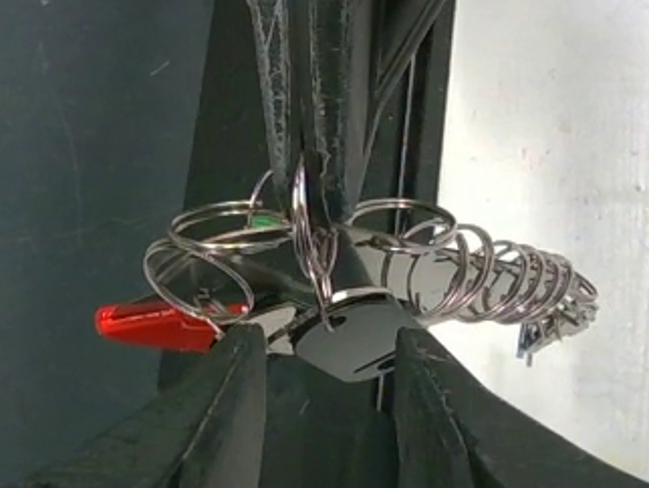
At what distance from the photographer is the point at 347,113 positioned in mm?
132

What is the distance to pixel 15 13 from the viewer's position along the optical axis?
57.6 cm

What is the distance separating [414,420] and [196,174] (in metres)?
0.404

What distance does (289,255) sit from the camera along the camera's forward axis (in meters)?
0.154

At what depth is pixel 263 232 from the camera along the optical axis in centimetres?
15.3

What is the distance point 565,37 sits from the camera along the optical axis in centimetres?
44.7

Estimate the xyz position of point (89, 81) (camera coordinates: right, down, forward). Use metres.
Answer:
(-0.159, -0.110, 0.542)

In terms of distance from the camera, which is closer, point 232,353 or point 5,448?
point 232,353

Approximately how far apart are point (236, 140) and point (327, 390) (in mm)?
165

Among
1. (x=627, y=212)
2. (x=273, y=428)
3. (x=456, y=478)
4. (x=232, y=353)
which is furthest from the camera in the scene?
(x=273, y=428)

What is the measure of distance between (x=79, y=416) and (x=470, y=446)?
0.445 m

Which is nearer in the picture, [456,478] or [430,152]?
[456,478]

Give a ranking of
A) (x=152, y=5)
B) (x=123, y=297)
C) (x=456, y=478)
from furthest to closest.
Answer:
(x=152, y=5) → (x=123, y=297) → (x=456, y=478)

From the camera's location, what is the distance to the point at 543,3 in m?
0.456

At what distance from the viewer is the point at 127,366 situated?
1.603 feet

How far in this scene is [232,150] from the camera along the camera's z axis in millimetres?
496

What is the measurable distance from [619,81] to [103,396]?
0.354 meters

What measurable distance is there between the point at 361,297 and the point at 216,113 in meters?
0.370

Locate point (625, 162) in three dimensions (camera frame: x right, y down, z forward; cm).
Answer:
(16.2, -4.4, 42.2)

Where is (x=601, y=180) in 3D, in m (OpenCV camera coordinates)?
(0.149, -0.034, 0.424)

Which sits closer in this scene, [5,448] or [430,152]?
[430,152]

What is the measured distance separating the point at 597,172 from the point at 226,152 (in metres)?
0.221

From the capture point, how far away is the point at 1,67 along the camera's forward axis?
1.868ft
